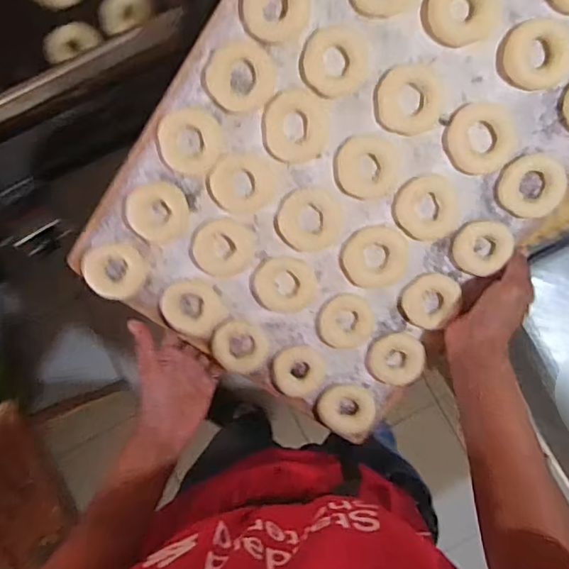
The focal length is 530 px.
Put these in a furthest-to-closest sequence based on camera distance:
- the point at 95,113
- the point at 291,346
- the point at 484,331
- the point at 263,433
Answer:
1. the point at 263,433
2. the point at 95,113
3. the point at 291,346
4. the point at 484,331

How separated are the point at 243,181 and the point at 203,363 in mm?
232

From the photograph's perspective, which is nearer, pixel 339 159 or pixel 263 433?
pixel 339 159

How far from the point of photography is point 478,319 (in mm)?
556

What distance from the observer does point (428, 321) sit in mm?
618

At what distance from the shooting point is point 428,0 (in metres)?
0.533

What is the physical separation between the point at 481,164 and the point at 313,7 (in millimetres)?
239

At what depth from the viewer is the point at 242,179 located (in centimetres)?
58.4

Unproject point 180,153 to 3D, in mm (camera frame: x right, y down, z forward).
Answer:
(-112, -141, 575)

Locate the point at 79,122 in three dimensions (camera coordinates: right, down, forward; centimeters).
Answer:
(-42.8, -33.8, 111.0)

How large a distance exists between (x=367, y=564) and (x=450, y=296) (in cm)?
33.2

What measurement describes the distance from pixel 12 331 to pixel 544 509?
146.2 centimetres

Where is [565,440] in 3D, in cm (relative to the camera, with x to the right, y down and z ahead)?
(44.0, 24.4, 83.4)

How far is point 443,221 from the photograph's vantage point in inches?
23.19

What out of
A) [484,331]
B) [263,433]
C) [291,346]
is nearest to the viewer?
[484,331]

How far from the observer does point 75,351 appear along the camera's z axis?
154.9 centimetres

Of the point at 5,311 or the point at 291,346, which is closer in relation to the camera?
the point at 291,346

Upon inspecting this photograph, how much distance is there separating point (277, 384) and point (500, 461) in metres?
0.259

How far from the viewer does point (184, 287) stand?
0.618m

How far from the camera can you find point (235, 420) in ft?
4.723

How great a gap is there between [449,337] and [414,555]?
28.2 centimetres

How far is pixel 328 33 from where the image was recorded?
54.4 cm

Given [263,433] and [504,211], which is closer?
[504,211]
